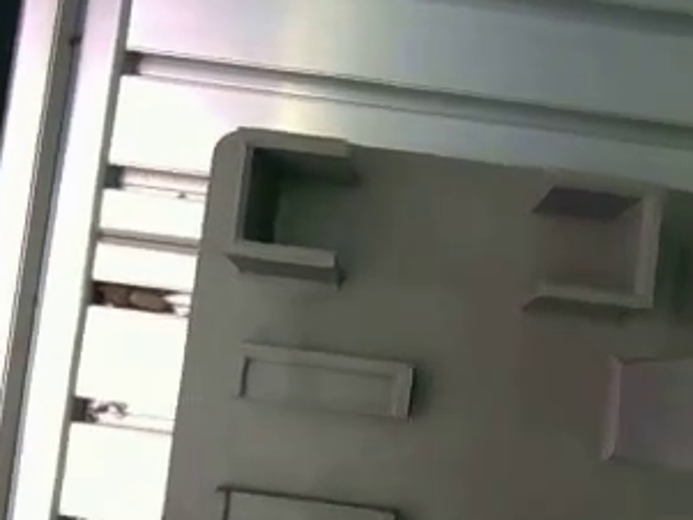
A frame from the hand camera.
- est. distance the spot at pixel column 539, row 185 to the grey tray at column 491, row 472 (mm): 97
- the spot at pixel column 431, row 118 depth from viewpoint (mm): 317
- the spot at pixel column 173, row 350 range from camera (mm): 309
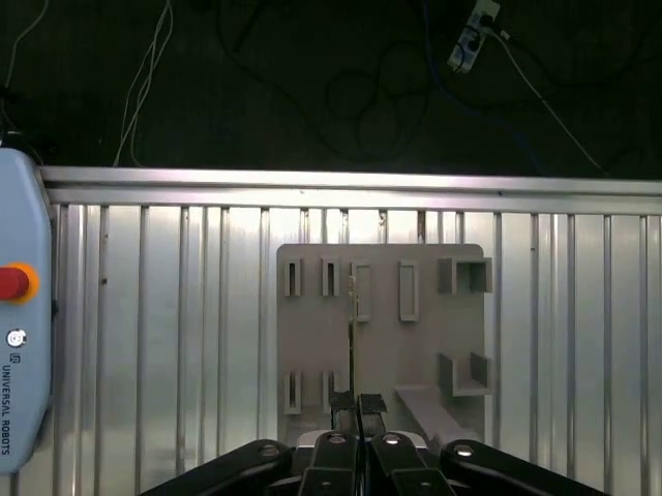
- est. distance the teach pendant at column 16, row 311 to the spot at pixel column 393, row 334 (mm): 350
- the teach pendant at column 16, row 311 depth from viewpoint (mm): 366
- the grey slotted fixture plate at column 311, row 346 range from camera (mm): 403
